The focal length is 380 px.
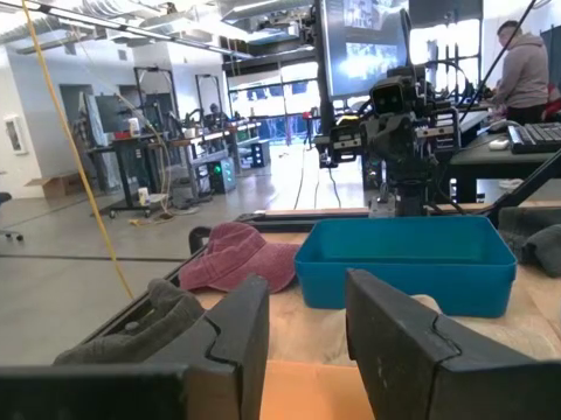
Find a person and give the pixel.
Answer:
(523, 64)

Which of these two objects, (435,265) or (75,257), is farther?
(75,257)

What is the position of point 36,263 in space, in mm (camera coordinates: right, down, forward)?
(-2184, 476, 3291)

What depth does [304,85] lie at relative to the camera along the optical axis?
511.8cm

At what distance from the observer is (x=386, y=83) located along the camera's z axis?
0.548 meters

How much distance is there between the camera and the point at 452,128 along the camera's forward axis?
21.03 inches

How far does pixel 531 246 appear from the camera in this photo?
1.682 ft

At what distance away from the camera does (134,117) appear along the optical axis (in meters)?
4.678

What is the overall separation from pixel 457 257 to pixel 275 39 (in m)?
5.263

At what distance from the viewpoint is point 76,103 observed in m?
5.007

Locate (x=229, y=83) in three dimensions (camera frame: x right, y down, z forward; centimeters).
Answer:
(-71.8, -177.7, 530.0)

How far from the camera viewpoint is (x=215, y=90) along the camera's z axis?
5427 mm

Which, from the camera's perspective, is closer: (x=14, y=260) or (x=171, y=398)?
(x=171, y=398)

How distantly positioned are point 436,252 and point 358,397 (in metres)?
0.365

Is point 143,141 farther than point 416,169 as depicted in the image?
Yes

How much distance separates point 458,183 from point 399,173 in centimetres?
42.6

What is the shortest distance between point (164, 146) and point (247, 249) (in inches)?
168.31

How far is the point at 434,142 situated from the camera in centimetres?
55.4
